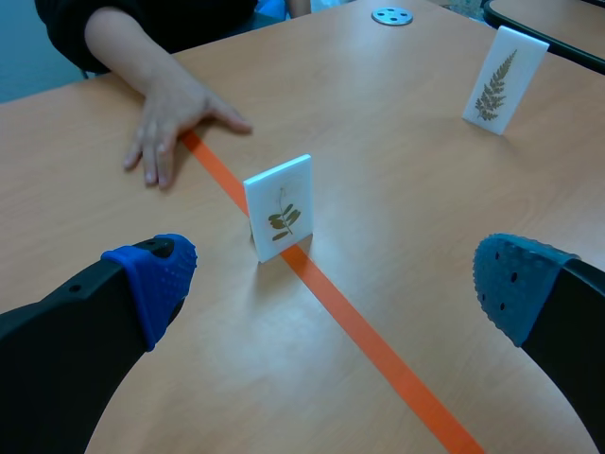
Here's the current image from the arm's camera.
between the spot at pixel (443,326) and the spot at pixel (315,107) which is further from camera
spot at pixel (315,107)
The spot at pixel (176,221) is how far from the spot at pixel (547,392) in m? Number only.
0.349
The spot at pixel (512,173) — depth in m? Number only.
0.431
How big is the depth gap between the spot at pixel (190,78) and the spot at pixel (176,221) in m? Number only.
0.089
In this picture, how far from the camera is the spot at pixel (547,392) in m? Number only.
0.275
